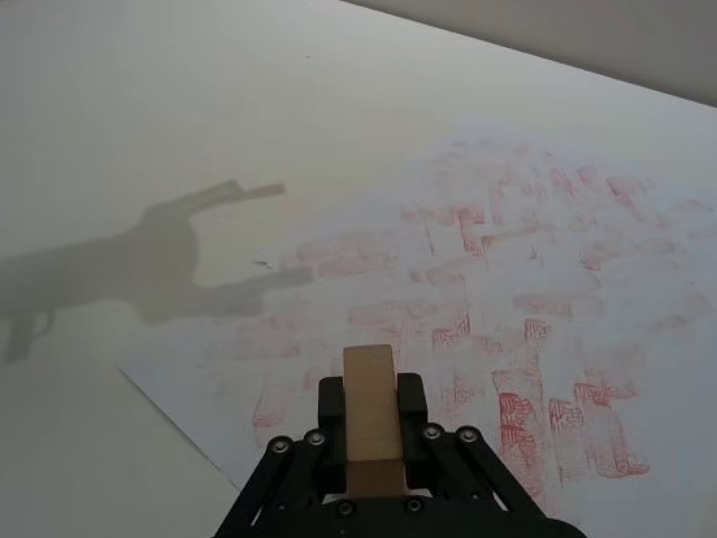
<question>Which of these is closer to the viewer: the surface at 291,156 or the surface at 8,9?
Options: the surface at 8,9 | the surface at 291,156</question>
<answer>the surface at 291,156</answer>
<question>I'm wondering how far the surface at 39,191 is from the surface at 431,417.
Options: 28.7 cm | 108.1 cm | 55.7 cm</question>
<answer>28.7 cm</answer>
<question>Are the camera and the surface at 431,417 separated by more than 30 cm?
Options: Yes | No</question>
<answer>No</answer>
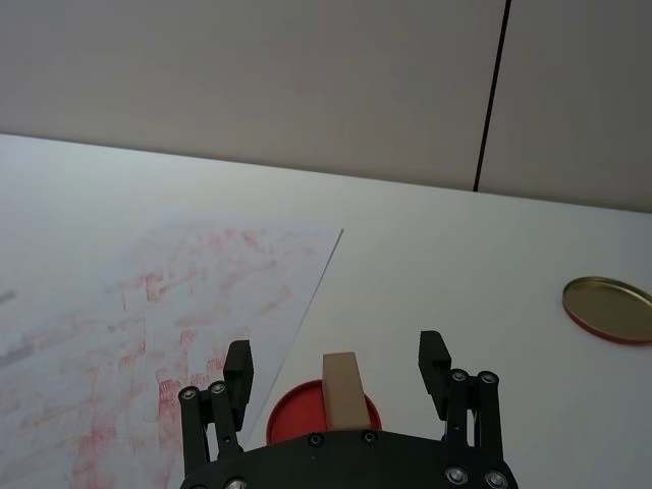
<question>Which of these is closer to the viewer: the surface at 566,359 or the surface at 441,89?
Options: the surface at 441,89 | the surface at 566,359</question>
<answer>the surface at 566,359</answer>
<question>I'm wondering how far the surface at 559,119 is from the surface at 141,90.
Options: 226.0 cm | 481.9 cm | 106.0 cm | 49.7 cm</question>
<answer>49.7 cm</answer>
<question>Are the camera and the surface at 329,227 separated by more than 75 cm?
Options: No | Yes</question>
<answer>No</answer>
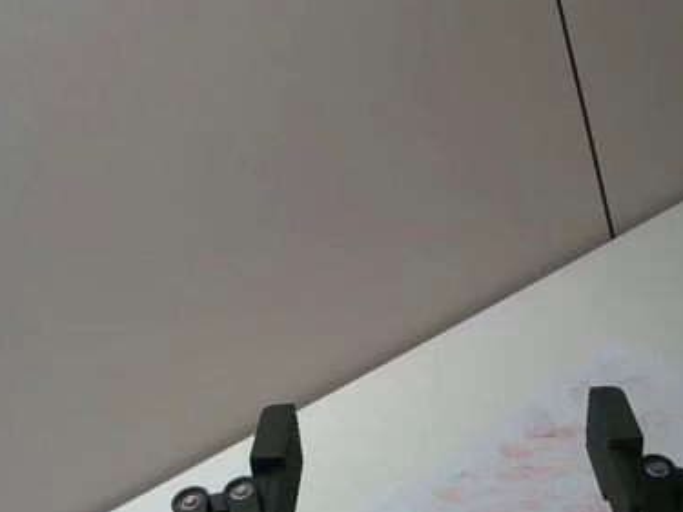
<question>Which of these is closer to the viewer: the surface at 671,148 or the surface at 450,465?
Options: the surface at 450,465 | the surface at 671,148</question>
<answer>the surface at 450,465</answer>
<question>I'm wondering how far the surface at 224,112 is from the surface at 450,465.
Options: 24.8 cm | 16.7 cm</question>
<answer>24.8 cm</answer>
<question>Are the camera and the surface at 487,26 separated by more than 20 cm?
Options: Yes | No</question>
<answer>Yes</answer>
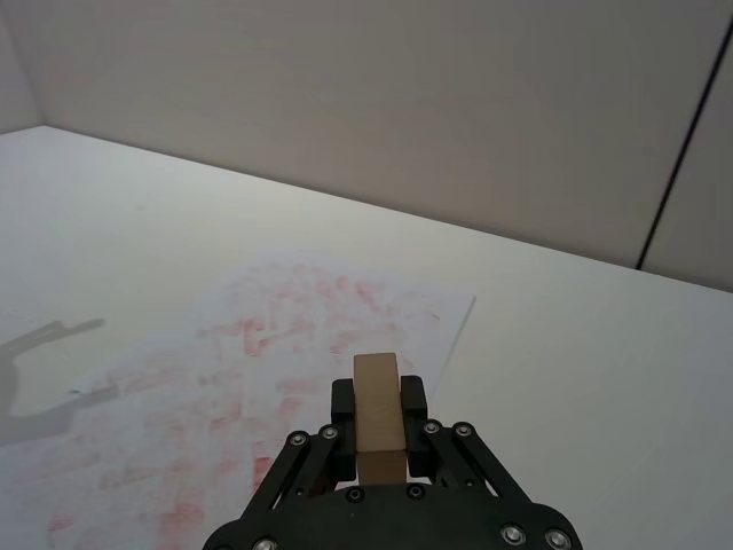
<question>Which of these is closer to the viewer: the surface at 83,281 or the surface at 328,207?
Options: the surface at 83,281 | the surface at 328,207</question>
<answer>the surface at 83,281</answer>
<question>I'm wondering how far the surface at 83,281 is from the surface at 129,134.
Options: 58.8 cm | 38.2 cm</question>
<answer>38.2 cm</answer>
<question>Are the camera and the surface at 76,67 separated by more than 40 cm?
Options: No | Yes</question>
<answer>Yes</answer>
